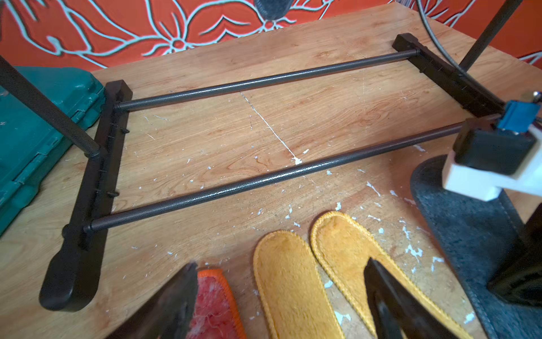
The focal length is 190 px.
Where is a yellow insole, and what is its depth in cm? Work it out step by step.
Position in the image: (300, 315)
Opposite edges: (262, 302), (321, 280)
Size in the image = √((321 − 262)² + (302 − 280)²) = 63 px
Real size ≈ 5.9 cm
Depth = focal length × real size ÷ size in the image = 190 × 5.9 ÷ 63 = 17.8 cm
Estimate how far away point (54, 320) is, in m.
0.169
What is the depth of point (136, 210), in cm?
21.2
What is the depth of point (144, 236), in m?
0.207
